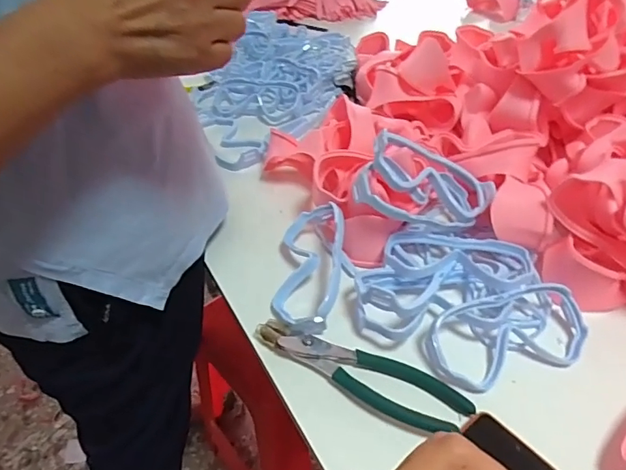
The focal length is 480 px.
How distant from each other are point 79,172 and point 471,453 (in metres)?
0.37

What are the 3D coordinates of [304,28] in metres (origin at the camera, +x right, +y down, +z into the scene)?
(-0.019, -0.457, 1.073)

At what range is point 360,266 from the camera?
1.784 ft

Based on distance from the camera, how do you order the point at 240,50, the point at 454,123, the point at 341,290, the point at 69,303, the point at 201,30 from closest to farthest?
the point at 201,30 < the point at 69,303 < the point at 341,290 < the point at 454,123 < the point at 240,50

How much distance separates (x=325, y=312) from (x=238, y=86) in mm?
529

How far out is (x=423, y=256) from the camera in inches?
21.88

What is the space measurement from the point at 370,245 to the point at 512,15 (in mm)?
839

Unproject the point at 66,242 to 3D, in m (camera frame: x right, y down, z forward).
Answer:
(-0.217, 0.007, 0.426)

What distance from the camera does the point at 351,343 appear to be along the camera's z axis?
0.48 meters

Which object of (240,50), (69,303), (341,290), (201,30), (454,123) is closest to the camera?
(201,30)

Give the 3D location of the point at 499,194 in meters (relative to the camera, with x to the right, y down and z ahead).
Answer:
(0.200, -0.043, 0.519)

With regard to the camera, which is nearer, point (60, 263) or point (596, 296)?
point (60, 263)

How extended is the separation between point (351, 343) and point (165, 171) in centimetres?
25.0

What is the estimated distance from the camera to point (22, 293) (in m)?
0.43

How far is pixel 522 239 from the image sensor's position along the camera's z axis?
1.682 feet

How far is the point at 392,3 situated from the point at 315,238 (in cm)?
100.9

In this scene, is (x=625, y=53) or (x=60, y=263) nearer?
(x=60, y=263)

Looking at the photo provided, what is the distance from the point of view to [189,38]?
330 mm

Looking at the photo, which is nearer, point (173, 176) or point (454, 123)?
point (173, 176)

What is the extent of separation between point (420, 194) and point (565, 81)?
0.710ft

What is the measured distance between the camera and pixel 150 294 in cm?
49.6

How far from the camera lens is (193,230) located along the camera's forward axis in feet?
1.72

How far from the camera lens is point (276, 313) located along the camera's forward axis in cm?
49.3
